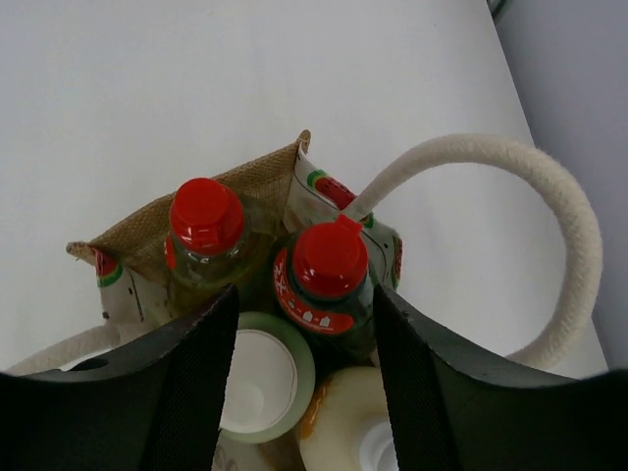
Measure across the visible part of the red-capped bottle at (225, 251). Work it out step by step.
Real span ≈ 5.2 cm
Opposite edges: (164, 242), (267, 258)
Span in pixels = sqrt((267 - 164)^2 + (258 - 242)^2) = 104 px
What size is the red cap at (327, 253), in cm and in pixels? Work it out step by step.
Real span ≈ 3.1 cm
Opposite edges: (322, 224), (337, 298)
Span in pixels = sqrt((337 - 322)^2 + (298 - 224)^2) = 76 px
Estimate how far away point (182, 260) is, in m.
0.18
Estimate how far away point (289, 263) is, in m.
0.17
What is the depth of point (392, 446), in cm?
18.0
